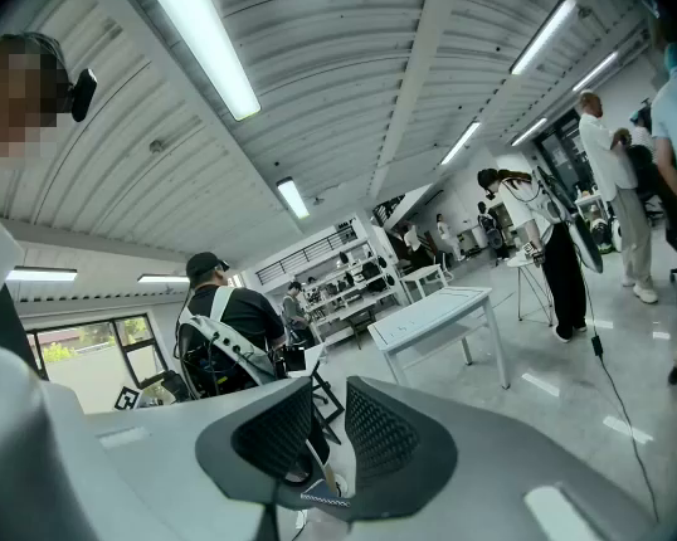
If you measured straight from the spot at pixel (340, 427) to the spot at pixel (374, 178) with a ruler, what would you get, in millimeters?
It's about 4094 millimeters.
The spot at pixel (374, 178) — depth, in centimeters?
The depth is 370.6 centimeters.
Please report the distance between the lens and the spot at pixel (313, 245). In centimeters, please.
484.2 centimeters or so.
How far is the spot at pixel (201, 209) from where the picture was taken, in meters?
It's roughly 2.212 meters from the lens.
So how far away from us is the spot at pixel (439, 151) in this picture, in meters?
3.429 meters.
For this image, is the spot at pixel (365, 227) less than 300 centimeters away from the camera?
No.
